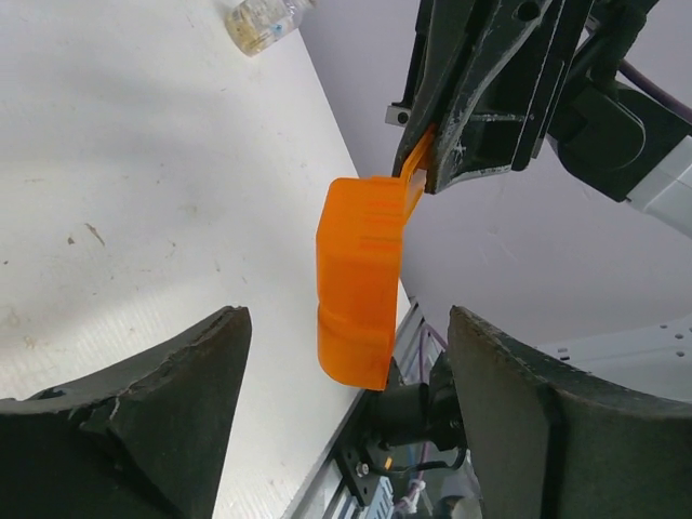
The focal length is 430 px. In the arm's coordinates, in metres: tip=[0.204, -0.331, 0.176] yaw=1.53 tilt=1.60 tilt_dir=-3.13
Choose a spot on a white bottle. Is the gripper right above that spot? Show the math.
White bottle: at (257, 22)
Going straight down, the gripper lands at: (75, 407)
Offset right in the picture ~ -0.027 m (measured in the arm's xy plane; from this camera angle, the point appears right of the landing spot)
Offset up in the picture ~ 0.408 m
Picture right, in the arm's axes = (cos(yaw), sin(yaw)) = (cos(1.53), sin(1.53)) = (0.041, 0.999)
Picture up, in the arm's axes = (-sin(yaw), cos(yaw)) = (-0.999, 0.041)
Move = offset right * picture right + offset up * picture up = -0.027 * (0.041, 0.999) + 0.408 * (-0.999, 0.041) = (-0.409, -0.010) m
New position = tip + move = (0.204, -0.331) + (-0.409, -0.010) = (-0.205, -0.341) m
Length of the move = sqrt((-0.409)**2 + (-0.010)**2) = 0.409 m
Lined up (within 0.02 m)? 0.409 >= 0.02, so no
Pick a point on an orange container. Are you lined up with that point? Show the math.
Orange container: at (366, 211)
Going straight down, the gripper lands at: (75, 407)
Offset right in the picture ~ -0.040 m (measured in the arm's xy plane; from this camera angle, the point appears right of the landing spot)
Offset up in the picture ~ -0.004 m
Picture right, in the arm's axes = (cos(yaw), sin(yaw)) = (cos(1.53), sin(1.53)) = (0.041, 0.999)
Picture up, in the arm's axes = (-sin(yaw), cos(yaw)) = (-0.999, 0.041)
Move = offset right * picture right + offset up * picture up = -0.040 * (0.041, 0.999) + (-0.004) * (-0.999, 0.041) = (0.002, -0.040) m
New position = tip + move = (0.204, -0.331) + (0.002, -0.040) = (0.206, -0.371) m
Length of the move = sqrt(0.002**2 + (-0.040)**2) = 0.040 m
Lined up (within 0.02 m)? 0.040 >= 0.02, so no
